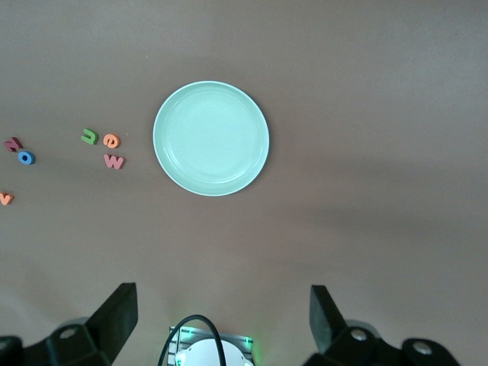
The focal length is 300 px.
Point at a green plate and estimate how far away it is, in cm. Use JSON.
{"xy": [211, 137], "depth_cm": 52.2}
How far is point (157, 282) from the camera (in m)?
0.642
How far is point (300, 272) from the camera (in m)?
0.614
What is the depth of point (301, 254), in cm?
60.0
